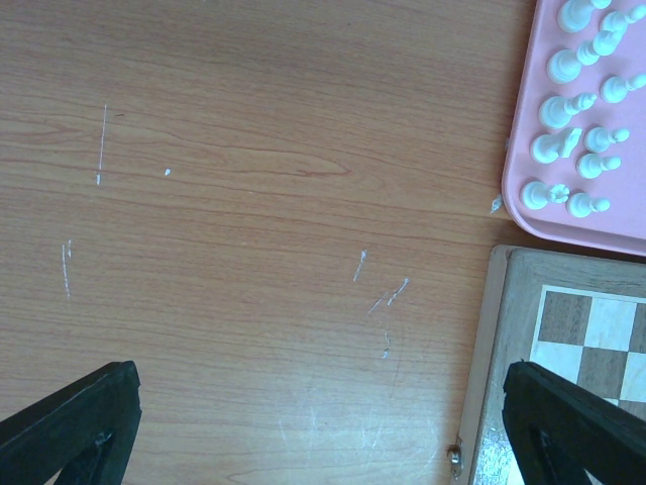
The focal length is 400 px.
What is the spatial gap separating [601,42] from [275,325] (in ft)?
0.79

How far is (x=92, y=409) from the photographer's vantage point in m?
0.07

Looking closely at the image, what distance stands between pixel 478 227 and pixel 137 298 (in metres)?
0.22

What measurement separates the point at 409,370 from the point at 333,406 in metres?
0.05

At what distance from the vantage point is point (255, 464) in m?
0.25

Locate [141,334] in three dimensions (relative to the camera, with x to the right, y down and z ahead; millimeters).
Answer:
(-108, 55, 239)

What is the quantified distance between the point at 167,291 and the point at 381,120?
0.17 meters

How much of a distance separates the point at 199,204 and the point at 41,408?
178 mm

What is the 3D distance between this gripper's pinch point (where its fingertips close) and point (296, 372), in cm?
16.1

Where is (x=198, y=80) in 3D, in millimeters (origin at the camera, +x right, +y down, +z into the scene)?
(-71, -97, 232)

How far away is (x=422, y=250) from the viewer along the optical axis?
0.25 m

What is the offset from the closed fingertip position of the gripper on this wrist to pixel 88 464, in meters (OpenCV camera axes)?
(-0.048, 0.010, -0.016)

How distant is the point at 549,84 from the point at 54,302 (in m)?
0.33

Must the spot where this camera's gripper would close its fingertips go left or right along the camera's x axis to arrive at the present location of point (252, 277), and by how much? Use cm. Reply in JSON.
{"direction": "left", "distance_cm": 4.1}

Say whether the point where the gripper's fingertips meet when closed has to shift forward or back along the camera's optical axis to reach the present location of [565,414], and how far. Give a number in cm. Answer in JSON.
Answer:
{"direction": "back", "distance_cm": 2.3}

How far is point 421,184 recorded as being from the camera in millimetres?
247

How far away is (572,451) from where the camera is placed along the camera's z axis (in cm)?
7.1

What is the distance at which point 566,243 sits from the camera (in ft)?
0.80

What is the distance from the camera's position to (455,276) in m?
0.25

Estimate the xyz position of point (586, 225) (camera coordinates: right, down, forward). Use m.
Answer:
(0.174, -0.012, 0.254)

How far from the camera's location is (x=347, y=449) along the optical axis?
25.5 centimetres

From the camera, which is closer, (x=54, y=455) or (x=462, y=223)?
(x=54, y=455)

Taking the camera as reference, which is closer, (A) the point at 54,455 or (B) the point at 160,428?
(A) the point at 54,455

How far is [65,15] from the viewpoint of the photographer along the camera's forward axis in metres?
0.22
